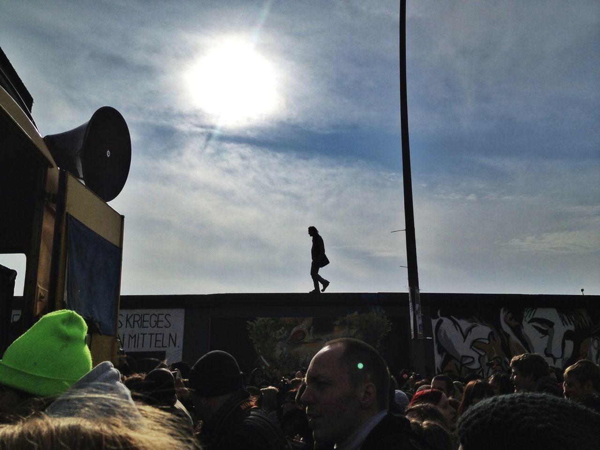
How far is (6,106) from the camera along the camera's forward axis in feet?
10.8

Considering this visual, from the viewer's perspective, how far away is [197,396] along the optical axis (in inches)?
149

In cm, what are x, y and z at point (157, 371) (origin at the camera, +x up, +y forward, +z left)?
(-112, 408, 108)

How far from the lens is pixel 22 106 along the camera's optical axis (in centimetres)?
416

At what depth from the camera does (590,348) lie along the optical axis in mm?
17531

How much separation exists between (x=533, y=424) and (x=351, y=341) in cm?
171

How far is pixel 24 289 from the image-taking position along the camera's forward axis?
11.3 feet

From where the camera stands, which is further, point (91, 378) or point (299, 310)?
point (299, 310)

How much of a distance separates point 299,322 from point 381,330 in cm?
250

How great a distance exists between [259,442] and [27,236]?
7.94 ft

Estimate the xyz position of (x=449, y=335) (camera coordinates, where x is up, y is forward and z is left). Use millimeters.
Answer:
(-3525, 17062, -4748)

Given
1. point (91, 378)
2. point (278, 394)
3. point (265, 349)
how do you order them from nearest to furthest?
point (91, 378)
point (278, 394)
point (265, 349)

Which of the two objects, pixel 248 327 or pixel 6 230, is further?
pixel 248 327

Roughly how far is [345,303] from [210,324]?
4.15 metres

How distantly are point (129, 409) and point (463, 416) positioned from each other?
87 cm

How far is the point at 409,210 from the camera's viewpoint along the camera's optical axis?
35.5ft

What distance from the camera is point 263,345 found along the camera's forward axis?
52.6 feet

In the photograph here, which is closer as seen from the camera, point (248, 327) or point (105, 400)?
point (105, 400)

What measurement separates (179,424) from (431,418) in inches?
134

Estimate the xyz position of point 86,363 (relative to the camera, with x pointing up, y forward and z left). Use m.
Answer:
(-0.53, 2.05, 0.82)

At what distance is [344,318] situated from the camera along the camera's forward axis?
641 inches

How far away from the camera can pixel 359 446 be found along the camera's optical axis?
2.60 meters

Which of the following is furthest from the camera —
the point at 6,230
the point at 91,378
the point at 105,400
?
the point at 6,230
